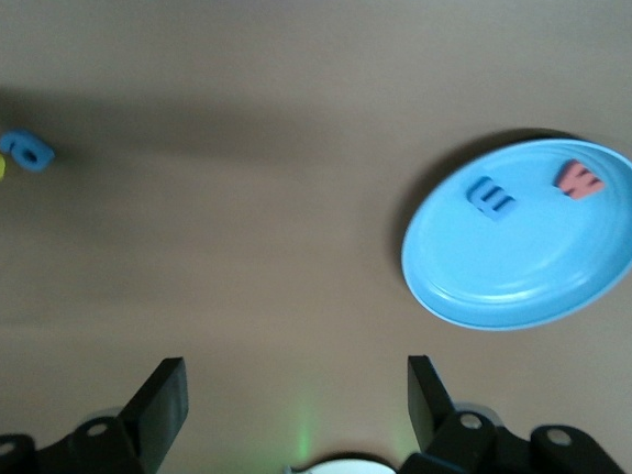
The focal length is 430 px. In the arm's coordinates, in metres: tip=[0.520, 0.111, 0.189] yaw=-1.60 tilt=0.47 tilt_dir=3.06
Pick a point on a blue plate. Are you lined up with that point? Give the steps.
Blue plate: at (536, 227)
Where the gripper would land: (314, 149)
Gap right in the picture ~ 0.187 m
Gap up in the picture ~ -0.073 m
Picture right, in the arm's axes = (cos(yaw), sin(yaw)) = (cos(-1.60), sin(-1.60)) = (-0.029, -1.000)
Picture up, in the arm's axes = (-sin(yaw), cos(yaw)) = (1.000, -0.029)
Move = gap right * picture right + gap up * picture up = 0.187 * (-0.029, -1.000) + (-0.073) * (1.000, -0.029) = (-0.078, -0.185) m
Goal = tip + move = (0.520, 0.111) + (-0.078, -0.185) = (0.442, -0.074) m
Length of the move = sqrt((-0.078)**2 + (-0.185)**2) = 0.201 m
Lined up (within 0.02 m)? 0.201 >= 0.02, so no
